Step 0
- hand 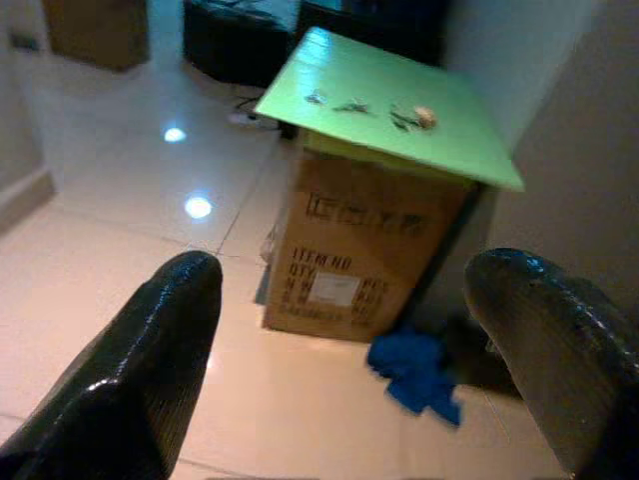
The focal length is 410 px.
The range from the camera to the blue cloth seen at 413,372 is 935 mm.
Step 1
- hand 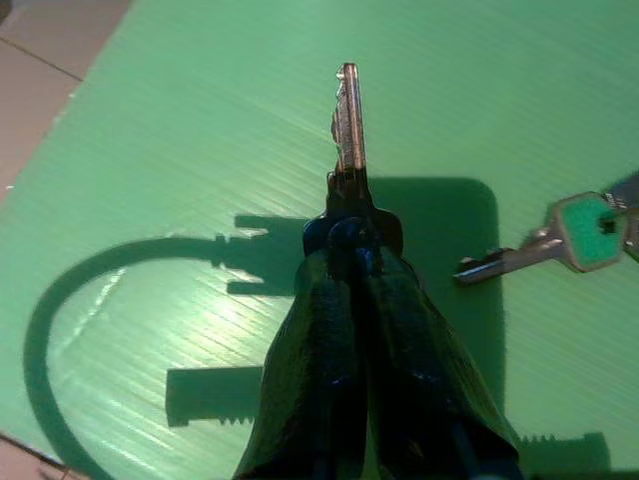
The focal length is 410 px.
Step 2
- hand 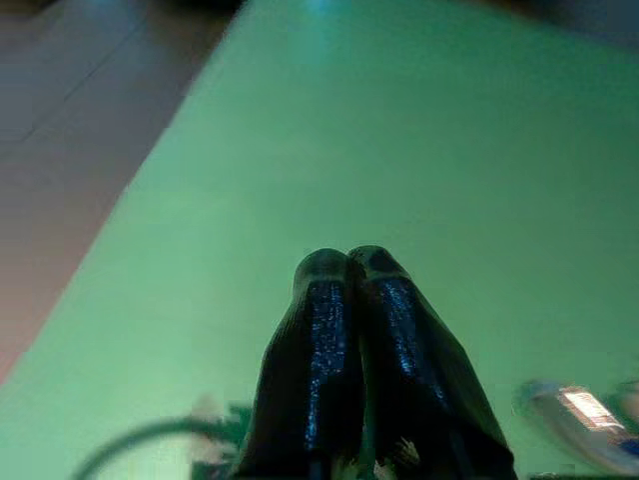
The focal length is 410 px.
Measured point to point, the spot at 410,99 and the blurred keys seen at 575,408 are 222 mm apart.
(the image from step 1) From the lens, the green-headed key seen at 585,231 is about 106 mm away.
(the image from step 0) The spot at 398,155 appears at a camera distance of 648 mm.
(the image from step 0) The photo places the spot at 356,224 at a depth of 781 mm.
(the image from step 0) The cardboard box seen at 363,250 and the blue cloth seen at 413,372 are 334 mm apart.
